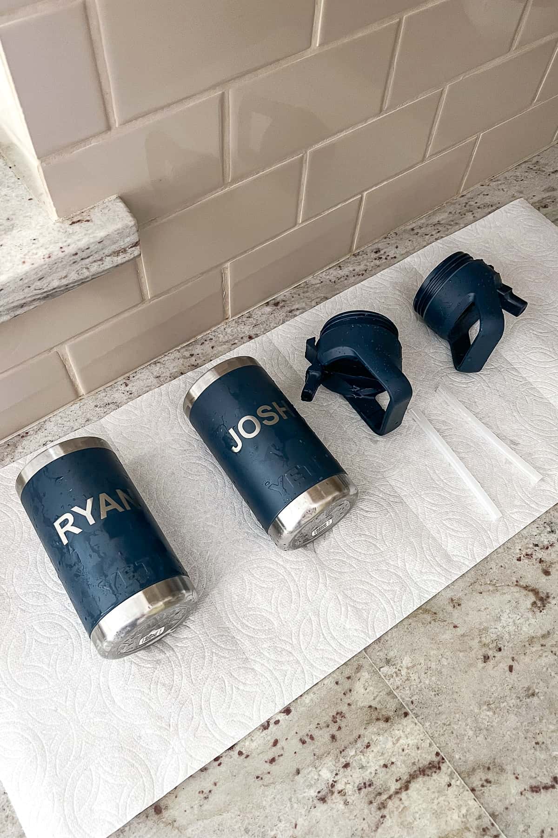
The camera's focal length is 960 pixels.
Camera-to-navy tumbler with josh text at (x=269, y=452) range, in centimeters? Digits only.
62.7
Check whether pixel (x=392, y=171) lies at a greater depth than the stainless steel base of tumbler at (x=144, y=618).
yes
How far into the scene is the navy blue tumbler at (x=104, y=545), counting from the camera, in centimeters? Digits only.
58.3
